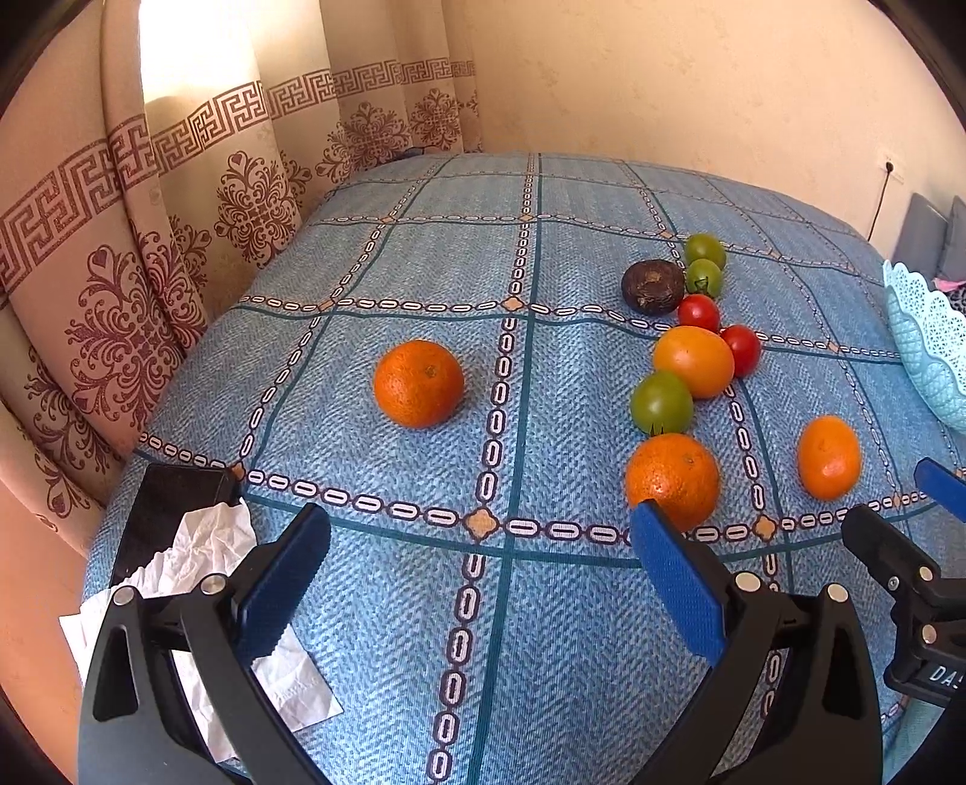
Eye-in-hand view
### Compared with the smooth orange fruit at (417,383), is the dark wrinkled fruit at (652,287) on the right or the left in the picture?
right

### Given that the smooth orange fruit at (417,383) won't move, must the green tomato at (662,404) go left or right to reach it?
left

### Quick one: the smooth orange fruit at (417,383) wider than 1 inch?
yes

